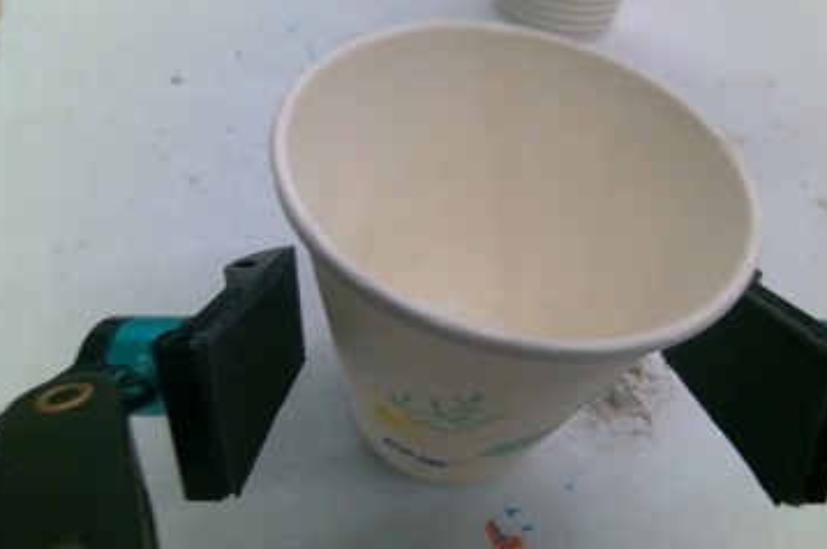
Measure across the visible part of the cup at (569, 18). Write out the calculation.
Real size ≈ 5.9 cm
Edge pixels: (509, 18), (613, 18)
Apparent size = 613 - 509 = 104 px
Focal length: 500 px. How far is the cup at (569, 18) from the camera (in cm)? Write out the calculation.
Depth = focal length × real size / apparent size = 500 × 5.9 / 104 = 28.4 cm
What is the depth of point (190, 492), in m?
0.071
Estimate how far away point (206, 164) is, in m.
0.177
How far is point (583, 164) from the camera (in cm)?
9.3
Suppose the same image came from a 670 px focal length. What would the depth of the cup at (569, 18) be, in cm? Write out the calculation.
Depth = focal length × real size / apparent size = 670 × 5.9 / 104 = 38.0 cm
